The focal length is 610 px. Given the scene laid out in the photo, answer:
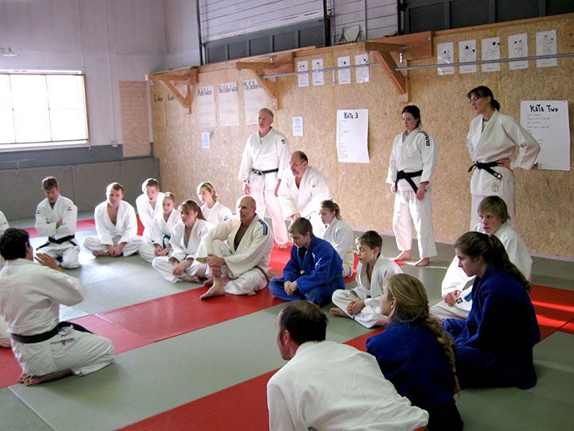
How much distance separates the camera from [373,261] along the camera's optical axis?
485cm

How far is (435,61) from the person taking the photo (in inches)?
290

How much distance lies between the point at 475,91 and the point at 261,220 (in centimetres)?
243

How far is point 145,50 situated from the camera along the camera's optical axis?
1247cm

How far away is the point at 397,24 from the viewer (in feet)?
25.4

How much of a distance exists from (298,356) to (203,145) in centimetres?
950

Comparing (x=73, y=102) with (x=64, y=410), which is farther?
(x=73, y=102)

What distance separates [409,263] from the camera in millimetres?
6711

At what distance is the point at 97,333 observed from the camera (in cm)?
497

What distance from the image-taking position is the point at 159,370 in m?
4.18

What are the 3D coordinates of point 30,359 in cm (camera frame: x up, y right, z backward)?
(-94, -169, -398)

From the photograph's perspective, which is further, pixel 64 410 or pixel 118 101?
pixel 118 101

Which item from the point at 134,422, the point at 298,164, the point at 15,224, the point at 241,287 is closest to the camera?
the point at 134,422

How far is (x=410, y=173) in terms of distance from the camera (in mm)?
6676

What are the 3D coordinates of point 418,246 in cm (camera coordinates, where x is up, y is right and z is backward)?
(-36, 157, -724)

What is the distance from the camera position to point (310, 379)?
220cm

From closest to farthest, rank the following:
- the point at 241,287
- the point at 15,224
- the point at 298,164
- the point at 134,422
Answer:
the point at 134,422
the point at 241,287
the point at 298,164
the point at 15,224

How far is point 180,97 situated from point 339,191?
14.1 ft

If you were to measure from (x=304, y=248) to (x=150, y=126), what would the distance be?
327 inches

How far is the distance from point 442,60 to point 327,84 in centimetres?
197

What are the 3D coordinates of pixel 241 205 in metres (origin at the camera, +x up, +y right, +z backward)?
(0.10, -0.45, -5.88)

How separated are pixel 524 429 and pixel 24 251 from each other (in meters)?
3.17

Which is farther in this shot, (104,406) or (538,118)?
(538,118)
